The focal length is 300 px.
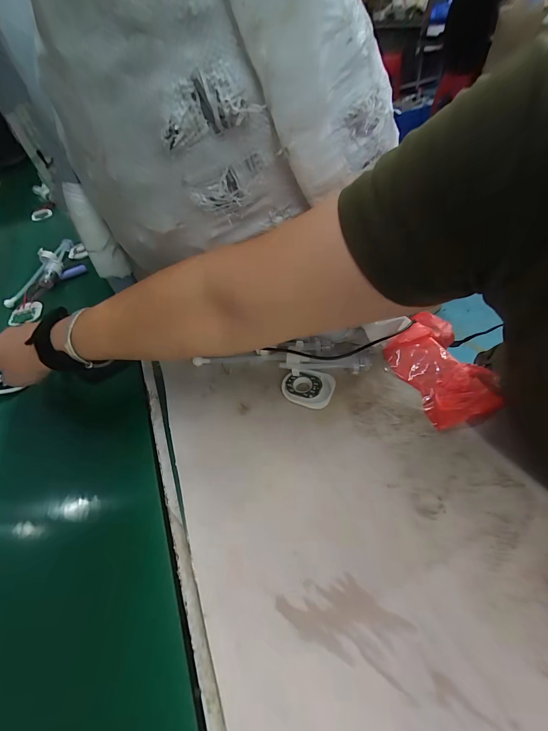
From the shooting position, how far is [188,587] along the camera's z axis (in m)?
0.24

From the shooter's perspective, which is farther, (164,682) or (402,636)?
(164,682)

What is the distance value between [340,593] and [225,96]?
13.53 inches

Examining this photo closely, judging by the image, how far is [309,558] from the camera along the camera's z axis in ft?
0.81

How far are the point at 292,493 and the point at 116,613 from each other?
1.773ft

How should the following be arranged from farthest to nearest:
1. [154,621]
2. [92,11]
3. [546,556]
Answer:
[154,621]
[546,556]
[92,11]

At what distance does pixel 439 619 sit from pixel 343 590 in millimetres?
67

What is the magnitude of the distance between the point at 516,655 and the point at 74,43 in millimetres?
459

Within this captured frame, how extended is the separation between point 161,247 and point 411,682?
14.57 inches

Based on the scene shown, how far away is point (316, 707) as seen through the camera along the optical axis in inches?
7.54

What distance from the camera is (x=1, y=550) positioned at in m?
0.56

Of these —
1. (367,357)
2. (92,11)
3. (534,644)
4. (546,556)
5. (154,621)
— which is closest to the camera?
(92,11)

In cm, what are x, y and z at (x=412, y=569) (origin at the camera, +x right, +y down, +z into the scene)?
(10.8, 15.8, 23.6)

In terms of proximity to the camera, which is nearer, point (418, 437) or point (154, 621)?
point (418, 437)

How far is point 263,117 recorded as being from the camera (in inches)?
7.46

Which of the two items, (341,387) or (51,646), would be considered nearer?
(341,387)

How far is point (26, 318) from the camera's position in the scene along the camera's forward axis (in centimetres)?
50.9

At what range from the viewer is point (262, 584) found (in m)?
0.23

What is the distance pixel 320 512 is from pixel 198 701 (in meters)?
0.15

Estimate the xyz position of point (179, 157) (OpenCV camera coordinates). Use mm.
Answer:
(-62, -138, 201)

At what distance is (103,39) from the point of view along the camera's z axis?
163mm

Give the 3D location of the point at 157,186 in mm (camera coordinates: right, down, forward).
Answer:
(-84, -129, 218)

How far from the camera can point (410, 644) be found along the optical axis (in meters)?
0.21
